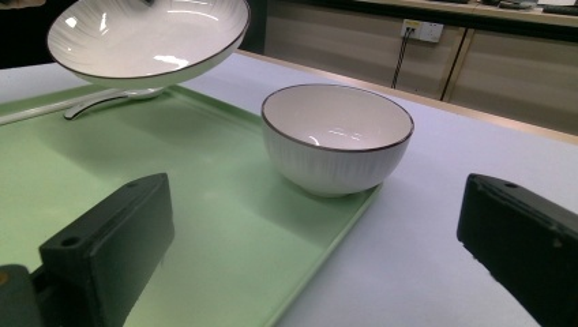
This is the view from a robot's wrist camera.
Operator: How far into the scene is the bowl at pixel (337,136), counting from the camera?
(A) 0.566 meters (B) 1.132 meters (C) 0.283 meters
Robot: C
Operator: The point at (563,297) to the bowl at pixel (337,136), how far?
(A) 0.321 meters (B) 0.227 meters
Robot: B
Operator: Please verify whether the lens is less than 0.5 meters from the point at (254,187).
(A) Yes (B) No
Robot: A
